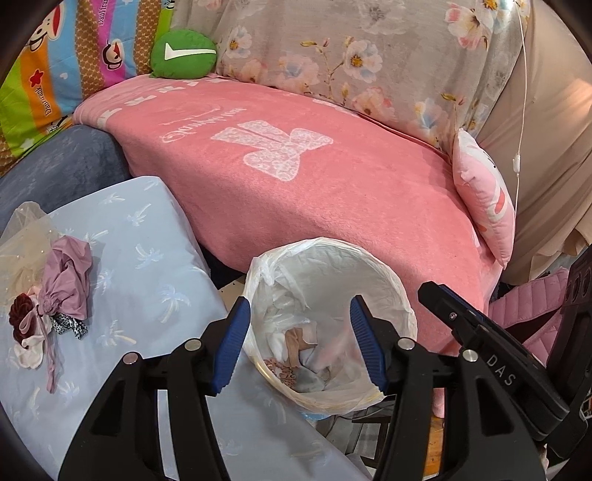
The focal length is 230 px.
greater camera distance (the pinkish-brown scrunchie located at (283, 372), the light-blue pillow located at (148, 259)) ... The pinkish-brown scrunchie
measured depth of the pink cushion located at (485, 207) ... 47.1cm
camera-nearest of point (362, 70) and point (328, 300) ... Point (328, 300)
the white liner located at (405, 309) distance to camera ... 29.8cm
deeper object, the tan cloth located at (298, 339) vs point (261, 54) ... Point (261, 54)
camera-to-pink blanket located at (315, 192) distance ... 38.5cm
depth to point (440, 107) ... 62.7cm
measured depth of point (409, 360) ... 6.8cm
